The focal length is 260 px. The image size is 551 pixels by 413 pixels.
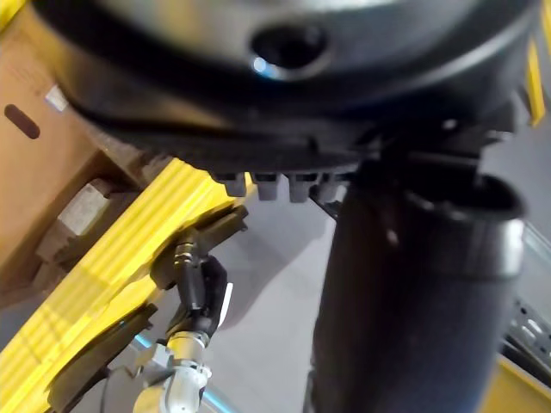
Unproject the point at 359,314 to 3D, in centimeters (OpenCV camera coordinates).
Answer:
(1.5, 2.0, 5.5)

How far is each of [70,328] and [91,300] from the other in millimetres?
48

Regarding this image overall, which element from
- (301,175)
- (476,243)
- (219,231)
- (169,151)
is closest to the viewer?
(476,243)

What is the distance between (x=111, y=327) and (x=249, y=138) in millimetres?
572

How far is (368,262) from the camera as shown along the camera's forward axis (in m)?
0.051

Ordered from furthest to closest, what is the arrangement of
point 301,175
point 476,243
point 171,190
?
point 171,190
point 301,175
point 476,243

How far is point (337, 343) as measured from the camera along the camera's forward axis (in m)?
0.062

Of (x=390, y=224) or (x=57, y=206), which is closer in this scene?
(x=390, y=224)

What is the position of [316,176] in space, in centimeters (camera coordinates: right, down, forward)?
(1.4, -2.2, 12.7)

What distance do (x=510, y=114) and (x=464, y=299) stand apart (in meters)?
0.037

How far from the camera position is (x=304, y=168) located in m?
0.069

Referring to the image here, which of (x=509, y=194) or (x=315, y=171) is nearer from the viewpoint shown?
(x=509, y=194)

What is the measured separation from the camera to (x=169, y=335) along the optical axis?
0.342m

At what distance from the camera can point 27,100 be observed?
451mm

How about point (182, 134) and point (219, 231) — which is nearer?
point (182, 134)

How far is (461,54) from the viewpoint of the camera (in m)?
0.041

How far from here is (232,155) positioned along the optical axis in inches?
2.58

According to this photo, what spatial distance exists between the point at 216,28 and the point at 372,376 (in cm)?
7.2

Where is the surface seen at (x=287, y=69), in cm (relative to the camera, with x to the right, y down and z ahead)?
(0.0, -2.7, 4.5)

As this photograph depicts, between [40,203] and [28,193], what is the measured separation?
29 mm

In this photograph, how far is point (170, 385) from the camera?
287 mm

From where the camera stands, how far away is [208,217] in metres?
0.406

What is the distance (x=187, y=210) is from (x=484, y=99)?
1.070 feet
